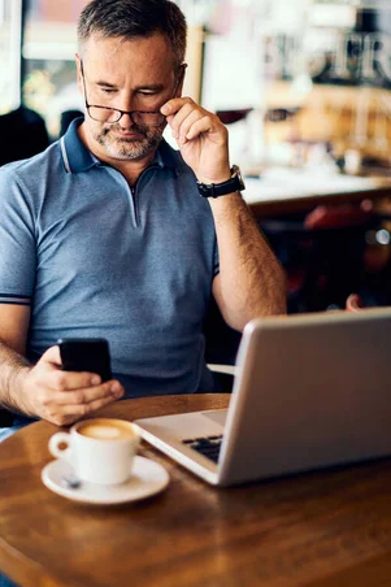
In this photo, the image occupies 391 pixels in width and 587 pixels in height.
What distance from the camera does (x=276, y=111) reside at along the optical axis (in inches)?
242

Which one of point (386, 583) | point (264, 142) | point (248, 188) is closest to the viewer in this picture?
point (386, 583)

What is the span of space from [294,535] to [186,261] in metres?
0.87

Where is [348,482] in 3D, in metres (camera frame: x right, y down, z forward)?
(0.22, 0.27, 1.43)

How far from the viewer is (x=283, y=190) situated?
15.9 feet

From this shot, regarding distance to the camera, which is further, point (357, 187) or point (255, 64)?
point (255, 64)

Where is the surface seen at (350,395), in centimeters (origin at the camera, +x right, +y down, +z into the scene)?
(21, 14, 133)

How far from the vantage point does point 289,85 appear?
9.28 metres

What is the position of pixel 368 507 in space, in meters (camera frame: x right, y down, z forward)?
(0.23, 0.29, 1.36)

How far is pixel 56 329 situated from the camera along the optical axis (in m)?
1.93

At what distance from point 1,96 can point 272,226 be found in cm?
231

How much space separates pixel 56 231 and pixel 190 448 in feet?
2.13

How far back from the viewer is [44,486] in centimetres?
131

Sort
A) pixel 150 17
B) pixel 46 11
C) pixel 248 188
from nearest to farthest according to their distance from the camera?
1. pixel 150 17
2. pixel 248 188
3. pixel 46 11

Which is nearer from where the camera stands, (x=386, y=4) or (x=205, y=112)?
(x=205, y=112)

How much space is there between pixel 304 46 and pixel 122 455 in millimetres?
8242

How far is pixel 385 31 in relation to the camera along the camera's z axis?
386 inches

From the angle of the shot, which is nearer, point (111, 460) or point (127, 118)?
point (111, 460)

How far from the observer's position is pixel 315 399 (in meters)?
1.30

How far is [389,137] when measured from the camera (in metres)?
8.63

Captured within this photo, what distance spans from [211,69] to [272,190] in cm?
375

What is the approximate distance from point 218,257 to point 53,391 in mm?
762

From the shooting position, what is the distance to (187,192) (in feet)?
6.96
